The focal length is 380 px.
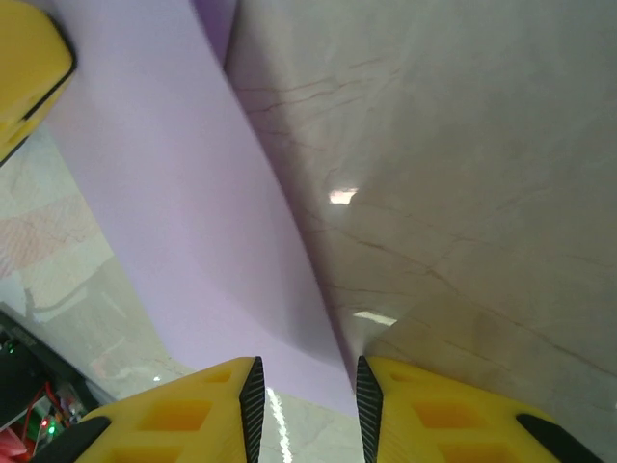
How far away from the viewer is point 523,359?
6.6cm

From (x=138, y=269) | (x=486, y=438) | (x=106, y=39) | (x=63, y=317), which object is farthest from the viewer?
(x=63, y=317)

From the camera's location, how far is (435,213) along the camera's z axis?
63 millimetres

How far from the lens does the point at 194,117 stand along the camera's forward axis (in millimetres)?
86

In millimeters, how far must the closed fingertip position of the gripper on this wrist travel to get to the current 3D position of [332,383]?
15

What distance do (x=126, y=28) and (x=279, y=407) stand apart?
0.120 meters

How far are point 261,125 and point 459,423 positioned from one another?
67mm

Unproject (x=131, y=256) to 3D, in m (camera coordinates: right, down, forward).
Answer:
(-0.065, 0.009, 0.142)

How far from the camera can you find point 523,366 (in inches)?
2.64

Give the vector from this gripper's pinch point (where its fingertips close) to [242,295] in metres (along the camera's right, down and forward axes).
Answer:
(-0.019, -0.017, 0.017)

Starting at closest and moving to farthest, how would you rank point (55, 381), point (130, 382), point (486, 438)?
1. point (486, 438)
2. point (130, 382)
3. point (55, 381)

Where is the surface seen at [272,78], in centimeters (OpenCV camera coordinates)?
(-0.6, -2.8, 6.9)

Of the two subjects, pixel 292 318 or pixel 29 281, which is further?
pixel 29 281

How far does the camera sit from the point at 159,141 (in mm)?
98

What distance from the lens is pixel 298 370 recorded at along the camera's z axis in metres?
0.112

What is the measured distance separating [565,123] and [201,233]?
87mm

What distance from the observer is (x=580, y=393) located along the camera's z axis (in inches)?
2.49

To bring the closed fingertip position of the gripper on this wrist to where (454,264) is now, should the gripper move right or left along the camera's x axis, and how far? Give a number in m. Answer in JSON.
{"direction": "right", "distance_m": 0.025}

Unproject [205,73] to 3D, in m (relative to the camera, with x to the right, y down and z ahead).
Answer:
(-0.020, -0.033, 0.078)

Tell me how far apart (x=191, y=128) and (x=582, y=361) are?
89mm

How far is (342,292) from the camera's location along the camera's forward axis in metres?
0.085

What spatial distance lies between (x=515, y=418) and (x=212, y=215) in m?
0.078

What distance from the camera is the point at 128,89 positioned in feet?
0.312

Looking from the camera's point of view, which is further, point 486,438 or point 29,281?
point 29,281

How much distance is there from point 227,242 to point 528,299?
0.232 feet

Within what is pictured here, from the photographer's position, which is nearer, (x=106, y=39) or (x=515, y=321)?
(x=515, y=321)

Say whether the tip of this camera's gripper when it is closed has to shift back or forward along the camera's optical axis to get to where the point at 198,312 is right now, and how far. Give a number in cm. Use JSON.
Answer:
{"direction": "forward", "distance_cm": 3.9}
